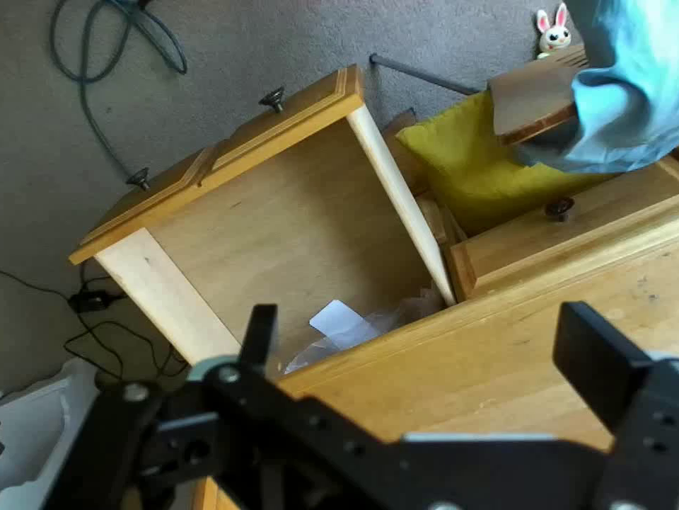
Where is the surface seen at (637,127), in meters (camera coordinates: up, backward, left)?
(0.111, -0.463, -0.260)

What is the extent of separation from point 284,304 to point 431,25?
28.01 inches

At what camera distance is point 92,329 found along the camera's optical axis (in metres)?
1.568

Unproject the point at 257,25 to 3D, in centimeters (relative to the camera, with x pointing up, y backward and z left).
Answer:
(50.8, -114.5, 18.1)

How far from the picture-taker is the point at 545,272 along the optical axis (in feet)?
1.722

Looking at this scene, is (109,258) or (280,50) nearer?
(109,258)

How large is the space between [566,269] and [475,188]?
23.5 centimetres

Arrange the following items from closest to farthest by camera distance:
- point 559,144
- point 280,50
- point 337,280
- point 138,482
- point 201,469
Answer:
point 138,482 < point 201,469 < point 559,144 < point 337,280 < point 280,50

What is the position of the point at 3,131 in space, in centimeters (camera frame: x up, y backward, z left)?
(31.1, -128.3, 84.5)

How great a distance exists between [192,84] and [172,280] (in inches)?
27.36

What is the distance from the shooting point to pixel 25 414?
1.567 metres

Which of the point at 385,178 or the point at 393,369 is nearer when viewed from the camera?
the point at 385,178

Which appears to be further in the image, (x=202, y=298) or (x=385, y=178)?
(x=202, y=298)

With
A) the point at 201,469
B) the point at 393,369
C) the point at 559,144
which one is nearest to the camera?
the point at 201,469

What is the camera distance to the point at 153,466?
0.100 m

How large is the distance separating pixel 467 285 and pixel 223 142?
0.324m

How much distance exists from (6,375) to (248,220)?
4.906 feet

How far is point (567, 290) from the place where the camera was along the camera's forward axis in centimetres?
52.1

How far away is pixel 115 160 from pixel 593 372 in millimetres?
1363

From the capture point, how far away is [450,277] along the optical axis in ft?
2.056

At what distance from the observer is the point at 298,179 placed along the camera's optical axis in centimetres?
63.1

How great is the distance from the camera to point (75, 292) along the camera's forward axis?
59.27 inches

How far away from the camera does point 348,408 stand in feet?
2.002
